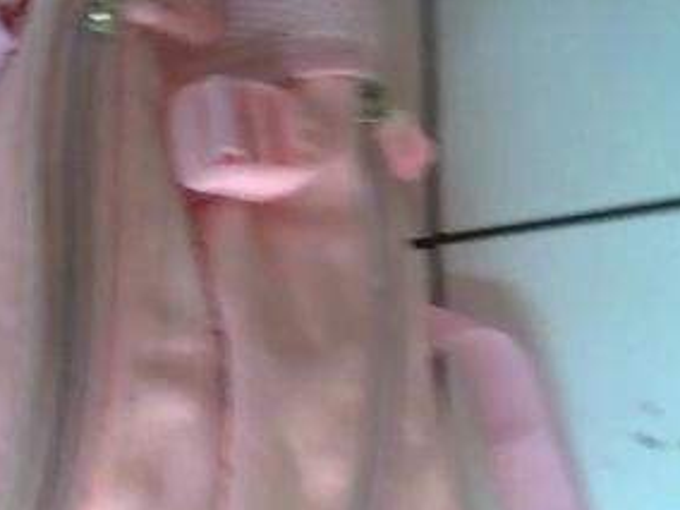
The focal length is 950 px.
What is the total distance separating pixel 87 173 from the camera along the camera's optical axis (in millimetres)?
220

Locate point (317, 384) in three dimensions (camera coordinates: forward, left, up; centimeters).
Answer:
(22.5, 0.6, -3.1)

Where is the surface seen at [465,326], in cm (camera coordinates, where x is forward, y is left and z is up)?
(31.0, -3.9, -2.4)

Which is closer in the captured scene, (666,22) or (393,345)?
(393,345)

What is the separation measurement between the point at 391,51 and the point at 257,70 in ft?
0.327

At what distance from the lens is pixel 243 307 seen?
22.3 centimetres

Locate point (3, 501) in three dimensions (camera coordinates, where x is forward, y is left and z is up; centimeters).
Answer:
(18.4, 6.9, -5.1)

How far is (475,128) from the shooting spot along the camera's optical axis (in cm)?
32.6

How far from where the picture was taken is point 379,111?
0.884 ft

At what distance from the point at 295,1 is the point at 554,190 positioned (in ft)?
0.335

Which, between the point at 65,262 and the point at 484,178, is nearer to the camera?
the point at 65,262

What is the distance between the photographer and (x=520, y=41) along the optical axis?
326 millimetres

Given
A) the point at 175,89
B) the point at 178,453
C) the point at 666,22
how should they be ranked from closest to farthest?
the point at 178,453 < the point at 175,89 < the point at 666,22

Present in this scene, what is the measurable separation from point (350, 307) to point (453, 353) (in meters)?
0.080

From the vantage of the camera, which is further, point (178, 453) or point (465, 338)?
point (465, 338)

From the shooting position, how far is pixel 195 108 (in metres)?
0.244

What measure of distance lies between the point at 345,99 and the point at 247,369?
8.4 cm

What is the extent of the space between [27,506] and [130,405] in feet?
0.105

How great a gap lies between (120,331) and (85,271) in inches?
0.61

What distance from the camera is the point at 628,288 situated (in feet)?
0.960

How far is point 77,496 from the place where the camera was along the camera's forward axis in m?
0.191

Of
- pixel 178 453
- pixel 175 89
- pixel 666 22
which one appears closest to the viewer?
pixel 178 453

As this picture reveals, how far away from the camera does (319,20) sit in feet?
0.862
